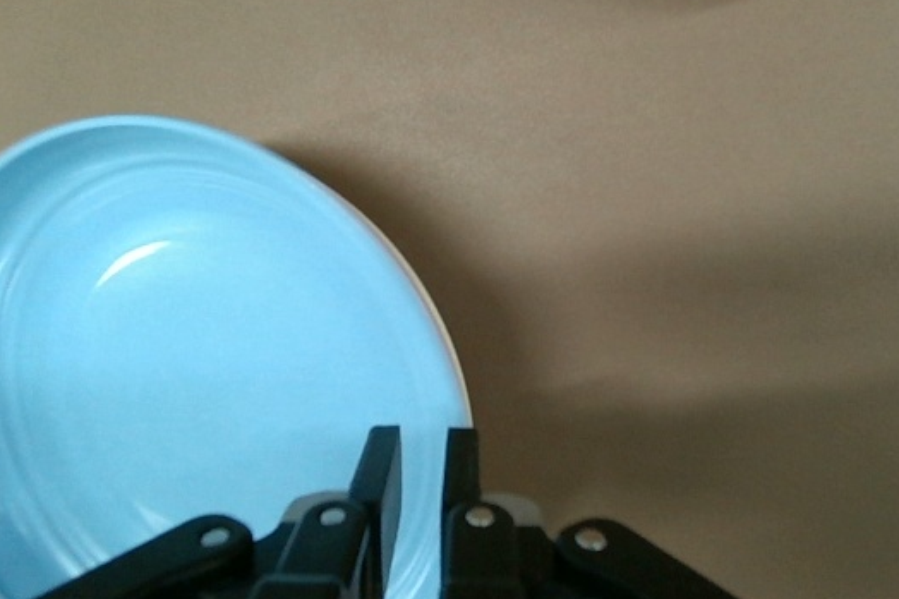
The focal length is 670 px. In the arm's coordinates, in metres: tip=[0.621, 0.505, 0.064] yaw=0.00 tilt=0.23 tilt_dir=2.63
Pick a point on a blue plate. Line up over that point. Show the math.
Blue plate: at (168, 335)
Where the gripper would land: (474, 400)
Gap right in the image ≈ -0.101 m
Gap up in the image ≈ 0.024 m
Image right, in the arm's axes = (cos(yaw), sin(yaw)) = (cos(0.00), sin(0.00)) = (1.000, 0.000)
Image up, in the arm's axes = (-sin(yaw), cos(yaw)) = (0.000, 1.000)
Move = gap right * image right + gap up * image up = -0.101 * (1.000, 0.000) + 0.024 * (0.000, 1.000) = (-0.101, 0.024) m
Goal = tip + move = (0.621, 0.505) + (-0.101, 0.024) = (0.520, 0.529) m
Distance to move = sqrt((-0.101)^2 + 0.024^2) = 0.104 m
Lined up before moving (within 0.02 m)? 0.104 >= 0.02, so no
